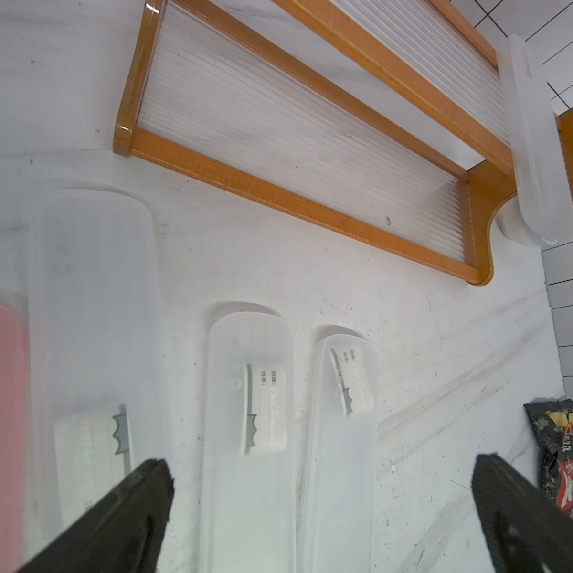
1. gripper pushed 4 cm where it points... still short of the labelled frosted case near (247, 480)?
yes
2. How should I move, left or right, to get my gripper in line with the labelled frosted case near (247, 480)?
left
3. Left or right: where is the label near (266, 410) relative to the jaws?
left
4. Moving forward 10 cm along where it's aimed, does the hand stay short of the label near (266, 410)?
yes
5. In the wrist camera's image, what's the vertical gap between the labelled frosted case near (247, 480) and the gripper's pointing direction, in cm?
16.3 down
